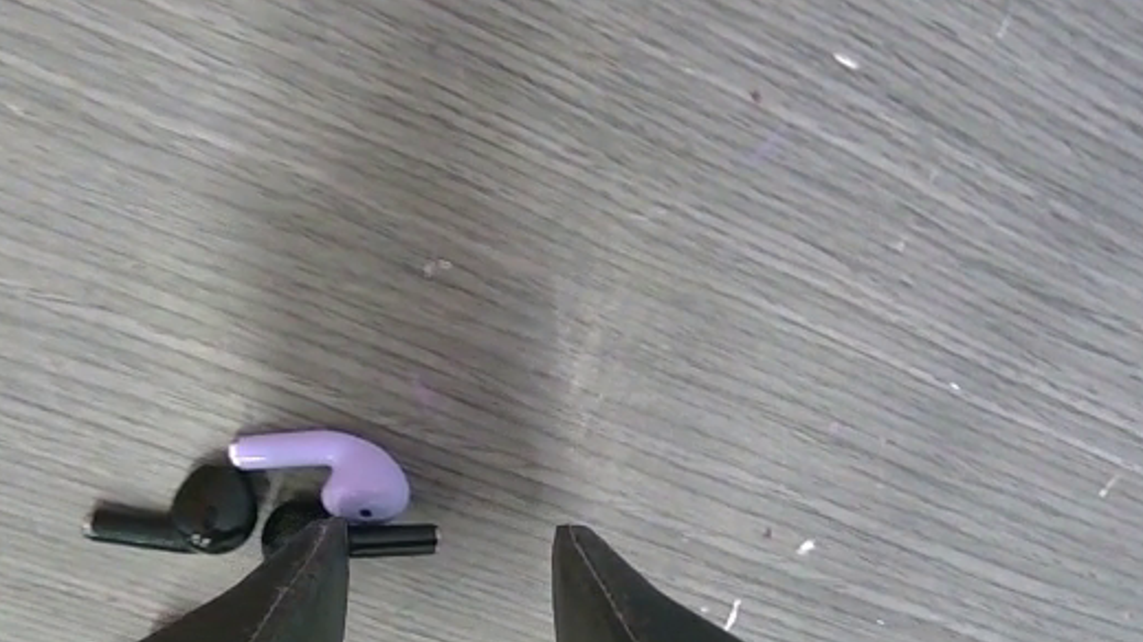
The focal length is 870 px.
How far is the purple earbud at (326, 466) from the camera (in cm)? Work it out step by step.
Actual span ≈ 2.9 cm
Edge pixels: (264, 435), (406, 506)
Span in pixels = √((406 − 264)² + (506 − 435)²) = 159 px
Distance = focal length × actual span / span in pixels = 870 × 2.9 / 159 = 15.9 cm
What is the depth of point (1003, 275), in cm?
15.7
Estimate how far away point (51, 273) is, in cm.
14.7
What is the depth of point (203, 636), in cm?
9.3
